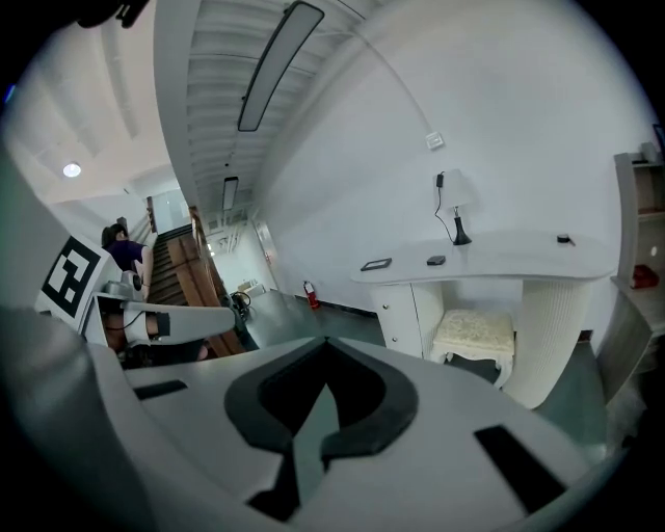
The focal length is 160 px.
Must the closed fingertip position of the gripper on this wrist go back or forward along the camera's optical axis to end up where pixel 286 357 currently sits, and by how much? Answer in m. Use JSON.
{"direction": "back", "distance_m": 0.032}

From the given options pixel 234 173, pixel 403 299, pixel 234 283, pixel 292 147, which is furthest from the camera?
pixel 234 283

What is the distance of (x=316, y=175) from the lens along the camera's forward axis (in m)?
1.543

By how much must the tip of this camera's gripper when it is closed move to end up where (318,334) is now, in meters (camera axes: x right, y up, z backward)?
(-0.141, -0.776, -1.604)

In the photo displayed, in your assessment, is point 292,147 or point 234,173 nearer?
point 292,147

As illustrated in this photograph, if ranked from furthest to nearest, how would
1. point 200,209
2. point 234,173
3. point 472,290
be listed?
point 200,209
point 234,173
point 472,290

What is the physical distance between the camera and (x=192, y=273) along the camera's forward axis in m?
0.726

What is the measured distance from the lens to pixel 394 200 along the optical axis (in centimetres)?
105.3

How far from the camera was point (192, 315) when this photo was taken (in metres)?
0.098

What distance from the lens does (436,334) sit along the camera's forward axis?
647mm

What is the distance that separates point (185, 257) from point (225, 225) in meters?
4.050

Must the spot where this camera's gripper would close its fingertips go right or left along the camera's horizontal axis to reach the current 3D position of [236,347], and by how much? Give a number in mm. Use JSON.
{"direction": "left", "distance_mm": 593}

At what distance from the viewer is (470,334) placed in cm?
52.7

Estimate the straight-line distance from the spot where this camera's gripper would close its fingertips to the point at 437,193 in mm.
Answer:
838

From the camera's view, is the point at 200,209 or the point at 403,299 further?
the point at 200,209

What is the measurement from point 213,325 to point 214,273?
9.493ft

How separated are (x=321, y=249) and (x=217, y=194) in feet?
8.350

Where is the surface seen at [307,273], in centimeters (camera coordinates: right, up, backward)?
(-38.0, -18.7, -243.8)

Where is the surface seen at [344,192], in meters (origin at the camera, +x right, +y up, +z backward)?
(0.119, 0.628, -1.362)

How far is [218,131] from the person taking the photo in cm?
126.8

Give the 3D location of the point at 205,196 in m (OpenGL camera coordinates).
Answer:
(-2.422, 1.249, -2.429)

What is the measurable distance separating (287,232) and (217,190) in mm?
1711

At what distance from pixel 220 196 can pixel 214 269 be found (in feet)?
5.130

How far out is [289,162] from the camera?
1807 mm

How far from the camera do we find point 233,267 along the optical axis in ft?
13.502

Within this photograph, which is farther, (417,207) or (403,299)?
(417,207)

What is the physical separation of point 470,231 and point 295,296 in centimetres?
306.2
